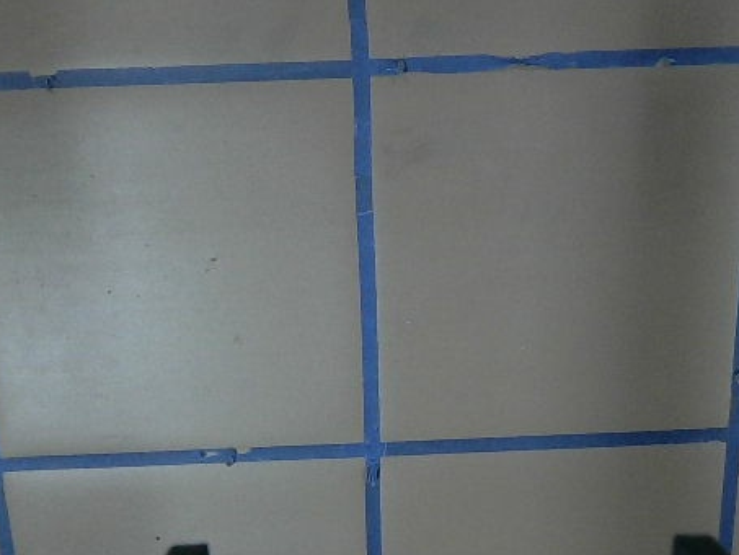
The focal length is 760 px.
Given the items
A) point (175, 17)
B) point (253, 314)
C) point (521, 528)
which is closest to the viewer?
point (175, 17)

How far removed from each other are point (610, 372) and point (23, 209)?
37.8 centimetres

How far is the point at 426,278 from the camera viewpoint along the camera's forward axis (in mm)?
470

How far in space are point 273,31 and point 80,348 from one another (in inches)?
8.96

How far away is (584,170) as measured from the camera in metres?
0.456

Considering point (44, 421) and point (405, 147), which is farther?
point (44, 421)

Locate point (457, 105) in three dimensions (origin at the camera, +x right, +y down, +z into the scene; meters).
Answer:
(0.052, -0.102, 0.448)

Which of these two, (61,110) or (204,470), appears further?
(204,470)

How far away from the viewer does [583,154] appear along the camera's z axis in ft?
1.491

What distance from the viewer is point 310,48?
44.0 centimetres

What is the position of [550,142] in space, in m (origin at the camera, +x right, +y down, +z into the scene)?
(0.108, -0.080, 0.453)

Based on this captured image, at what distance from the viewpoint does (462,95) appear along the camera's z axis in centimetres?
44.6

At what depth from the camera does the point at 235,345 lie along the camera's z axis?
479 mm

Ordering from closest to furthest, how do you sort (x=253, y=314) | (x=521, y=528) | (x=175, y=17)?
(x=175, y=17) → (x=253, y=314) → (x=521, y=528)

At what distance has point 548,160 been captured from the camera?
0.455 m

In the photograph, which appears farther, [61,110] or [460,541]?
[460,541]

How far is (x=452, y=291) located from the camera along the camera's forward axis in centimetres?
47.2

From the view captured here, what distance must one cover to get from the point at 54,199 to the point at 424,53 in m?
0.237

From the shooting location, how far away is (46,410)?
487mm

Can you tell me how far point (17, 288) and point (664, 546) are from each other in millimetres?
455

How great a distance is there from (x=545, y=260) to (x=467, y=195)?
0.210 feet

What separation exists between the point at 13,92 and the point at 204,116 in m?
0.110

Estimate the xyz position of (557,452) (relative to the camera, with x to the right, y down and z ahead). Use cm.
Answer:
(12.3, 11.5, 49.7)
